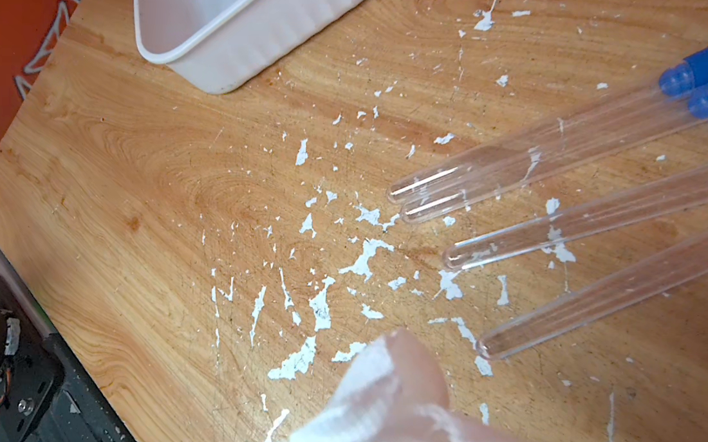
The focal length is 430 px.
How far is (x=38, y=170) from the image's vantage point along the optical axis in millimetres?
485

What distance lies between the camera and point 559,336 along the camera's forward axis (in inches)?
8.28

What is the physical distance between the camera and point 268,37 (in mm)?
330

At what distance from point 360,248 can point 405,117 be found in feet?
0.281

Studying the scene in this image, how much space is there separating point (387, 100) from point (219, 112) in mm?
158

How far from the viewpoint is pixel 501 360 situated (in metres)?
0.216

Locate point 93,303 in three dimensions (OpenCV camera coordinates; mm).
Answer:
(-234, 69, 362)

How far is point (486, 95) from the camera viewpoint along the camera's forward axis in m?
0.272

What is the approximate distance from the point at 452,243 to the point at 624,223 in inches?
3.14

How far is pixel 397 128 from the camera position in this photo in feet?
0.953

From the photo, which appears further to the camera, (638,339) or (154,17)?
(154,17)

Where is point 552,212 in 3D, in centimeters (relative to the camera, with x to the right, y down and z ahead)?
(10.0, -0.3, 23.3)

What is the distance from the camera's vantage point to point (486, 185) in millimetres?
250

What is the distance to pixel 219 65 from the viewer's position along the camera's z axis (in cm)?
33.6

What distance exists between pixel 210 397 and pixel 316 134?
0.614 ft

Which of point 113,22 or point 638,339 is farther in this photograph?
point 113,22

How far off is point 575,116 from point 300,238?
0.563 feet

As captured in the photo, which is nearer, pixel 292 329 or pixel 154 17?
pixel 292 329

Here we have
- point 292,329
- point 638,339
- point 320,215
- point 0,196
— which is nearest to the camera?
point 638,339

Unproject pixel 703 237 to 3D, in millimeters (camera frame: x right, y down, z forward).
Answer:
(150, 8, 201)

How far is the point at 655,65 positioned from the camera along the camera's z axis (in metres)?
0.238

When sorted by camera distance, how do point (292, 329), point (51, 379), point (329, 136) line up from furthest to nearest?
point (51, 379)
point (329, 136)
point (292, 329)

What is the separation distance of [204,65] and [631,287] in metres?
0.305
